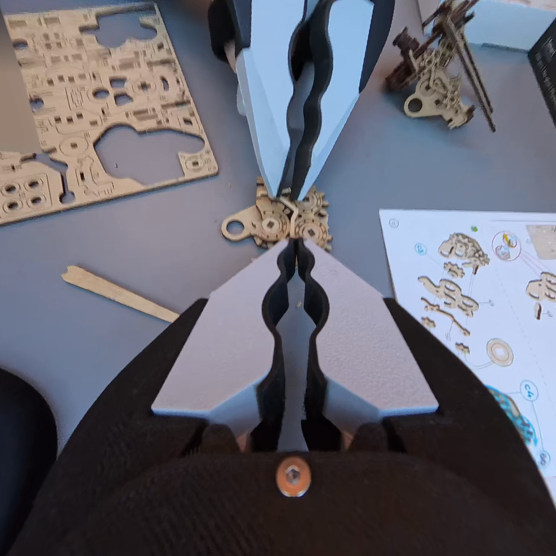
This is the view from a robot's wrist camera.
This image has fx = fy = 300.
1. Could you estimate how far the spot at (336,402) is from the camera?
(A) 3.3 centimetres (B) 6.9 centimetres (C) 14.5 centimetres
B
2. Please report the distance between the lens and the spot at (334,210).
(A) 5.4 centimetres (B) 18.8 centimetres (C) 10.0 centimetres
B
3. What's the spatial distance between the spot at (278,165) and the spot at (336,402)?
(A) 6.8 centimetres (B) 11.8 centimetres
B
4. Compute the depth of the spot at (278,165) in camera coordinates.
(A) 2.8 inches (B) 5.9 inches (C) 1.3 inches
B
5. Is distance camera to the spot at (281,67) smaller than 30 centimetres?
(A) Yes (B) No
A
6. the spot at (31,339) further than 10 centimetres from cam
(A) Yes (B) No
A
